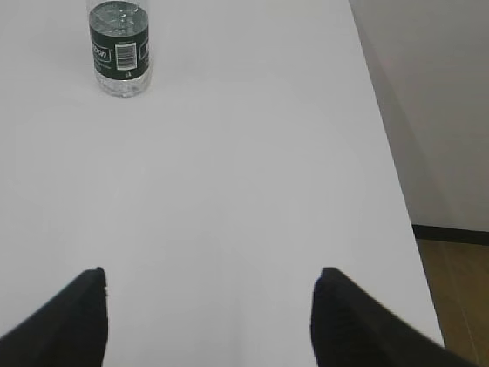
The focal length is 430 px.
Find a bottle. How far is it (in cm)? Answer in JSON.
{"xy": [118, 22], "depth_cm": 40.8}
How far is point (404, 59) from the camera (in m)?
0.779
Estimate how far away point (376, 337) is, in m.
0.082
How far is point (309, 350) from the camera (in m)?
0.338
